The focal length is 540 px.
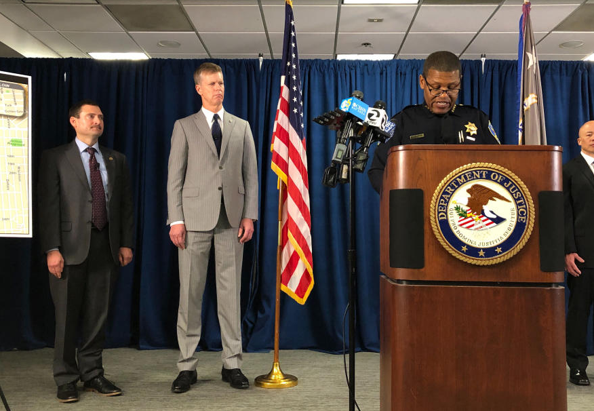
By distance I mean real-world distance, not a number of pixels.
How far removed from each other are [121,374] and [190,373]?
2.42 feet

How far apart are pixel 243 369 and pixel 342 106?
2.50 metres

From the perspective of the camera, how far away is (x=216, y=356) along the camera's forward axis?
14.4 ft

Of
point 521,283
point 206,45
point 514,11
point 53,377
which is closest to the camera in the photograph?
point 521,283

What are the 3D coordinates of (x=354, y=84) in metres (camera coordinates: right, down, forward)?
(0.54, -1.13, 5.03)

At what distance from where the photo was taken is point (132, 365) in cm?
405

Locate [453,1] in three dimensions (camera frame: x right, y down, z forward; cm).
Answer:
(113, -147, 387)

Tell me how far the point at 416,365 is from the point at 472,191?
49cm

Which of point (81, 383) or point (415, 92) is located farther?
point (415, 92)

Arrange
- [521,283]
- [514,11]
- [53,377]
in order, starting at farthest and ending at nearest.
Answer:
[514,11] > [53,377] > [521,283]

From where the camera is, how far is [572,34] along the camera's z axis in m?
4.42

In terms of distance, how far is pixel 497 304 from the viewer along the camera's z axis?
1.42 meters

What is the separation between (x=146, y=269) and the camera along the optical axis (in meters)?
4.80

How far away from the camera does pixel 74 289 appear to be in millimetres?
3156

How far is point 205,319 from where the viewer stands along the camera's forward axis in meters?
4.78

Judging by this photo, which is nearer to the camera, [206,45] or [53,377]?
[53,377]

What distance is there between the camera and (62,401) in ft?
9.94

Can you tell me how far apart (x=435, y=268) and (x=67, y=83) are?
460 cm

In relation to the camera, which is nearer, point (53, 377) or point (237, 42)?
point (53, 377)

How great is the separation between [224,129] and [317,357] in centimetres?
207

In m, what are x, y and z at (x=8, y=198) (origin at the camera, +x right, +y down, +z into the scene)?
(-1.31, -0.03, 2.47)

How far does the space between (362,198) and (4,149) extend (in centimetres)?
310

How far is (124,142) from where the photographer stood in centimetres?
499
